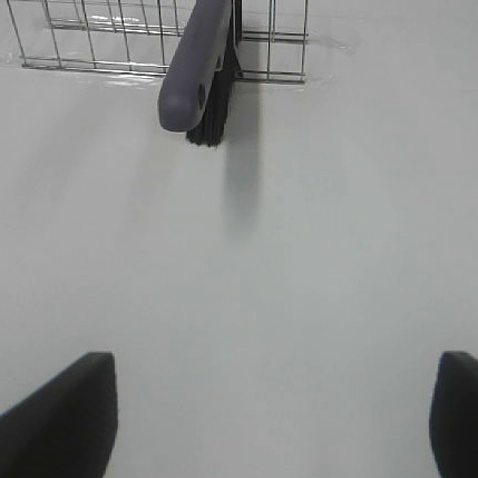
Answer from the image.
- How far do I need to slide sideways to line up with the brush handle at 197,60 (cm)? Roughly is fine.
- 5 centimetres to the left
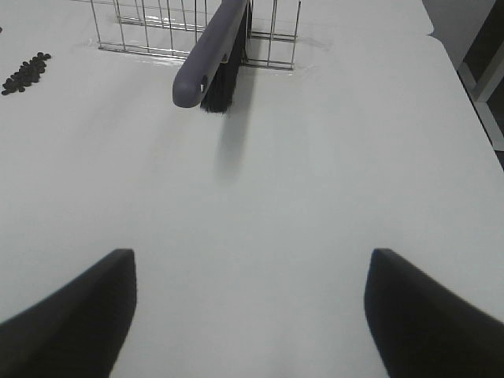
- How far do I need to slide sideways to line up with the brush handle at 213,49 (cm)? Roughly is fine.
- 3 centimetres to the left
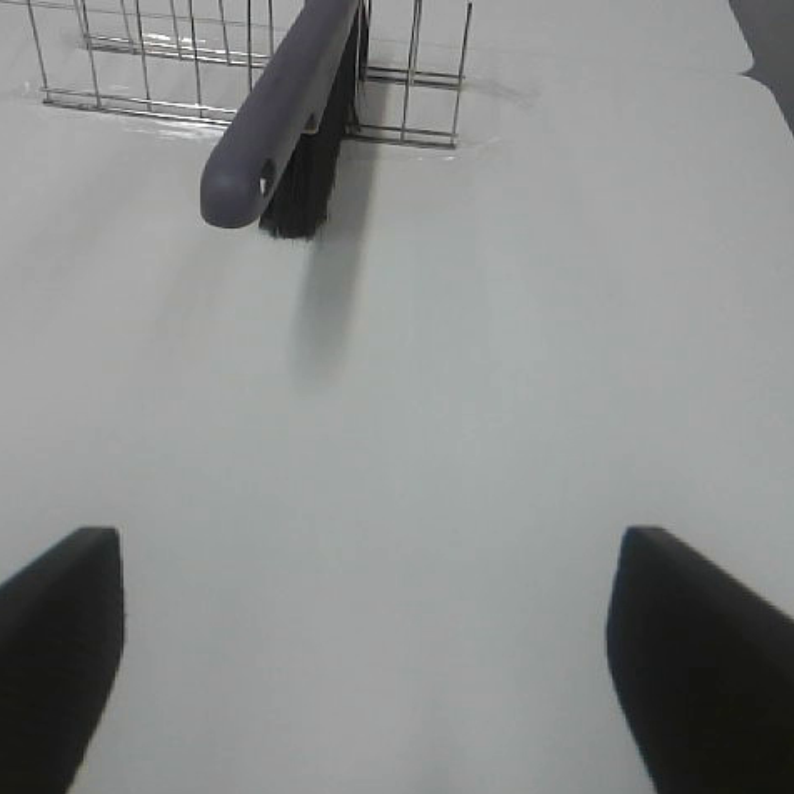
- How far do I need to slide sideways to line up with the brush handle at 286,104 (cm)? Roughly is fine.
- 3 centimetres to the left
